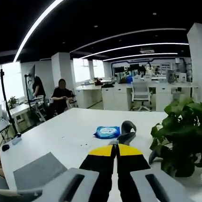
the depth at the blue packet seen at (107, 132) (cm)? 64.5 centimeters.
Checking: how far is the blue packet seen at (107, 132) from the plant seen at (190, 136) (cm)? 52.3 centimeters.
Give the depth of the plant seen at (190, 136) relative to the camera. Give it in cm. 17.3 centimeters.
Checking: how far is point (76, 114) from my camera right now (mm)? 1118 millimeters.
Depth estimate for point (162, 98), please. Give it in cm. 218.1 centimeters.
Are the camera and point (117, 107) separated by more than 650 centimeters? No.
